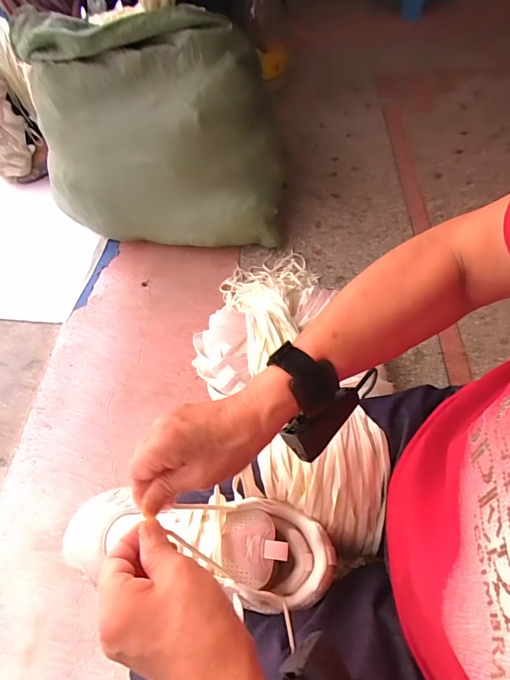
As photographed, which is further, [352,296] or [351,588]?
[351,588]

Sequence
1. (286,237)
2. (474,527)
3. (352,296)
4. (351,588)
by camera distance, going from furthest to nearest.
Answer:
(286,237) → (351,588) → (352,296) → (474,527)

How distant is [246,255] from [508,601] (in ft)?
3.55

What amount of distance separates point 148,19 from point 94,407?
2.877ft

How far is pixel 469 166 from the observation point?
1349 millimetres

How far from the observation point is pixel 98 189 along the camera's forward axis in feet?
3.37

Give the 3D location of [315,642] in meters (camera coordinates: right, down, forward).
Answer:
(0.037, 0.184, 0.237)

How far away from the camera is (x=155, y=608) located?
0.21m

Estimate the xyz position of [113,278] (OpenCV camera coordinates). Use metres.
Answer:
(-0.438, -0.190, 1.172)

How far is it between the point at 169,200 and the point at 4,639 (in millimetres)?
1024

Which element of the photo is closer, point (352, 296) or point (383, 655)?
point (352, 296)

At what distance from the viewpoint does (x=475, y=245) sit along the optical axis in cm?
26.0

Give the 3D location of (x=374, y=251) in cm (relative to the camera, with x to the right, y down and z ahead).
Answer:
(36.9, -27.4, 118.0)

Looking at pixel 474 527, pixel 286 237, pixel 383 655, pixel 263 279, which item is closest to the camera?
pixel 474 527

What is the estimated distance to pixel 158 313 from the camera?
109.3cm

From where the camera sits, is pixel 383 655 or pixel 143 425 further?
pixel 143 425

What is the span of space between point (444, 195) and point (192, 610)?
4.683ft

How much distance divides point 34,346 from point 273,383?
103.3 cm

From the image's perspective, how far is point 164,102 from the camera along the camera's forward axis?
889 millimetres

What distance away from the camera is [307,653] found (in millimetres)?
228

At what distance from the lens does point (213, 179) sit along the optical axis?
101.5 centimetres

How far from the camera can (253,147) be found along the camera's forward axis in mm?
1017

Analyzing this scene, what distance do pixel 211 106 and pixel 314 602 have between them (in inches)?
38.22
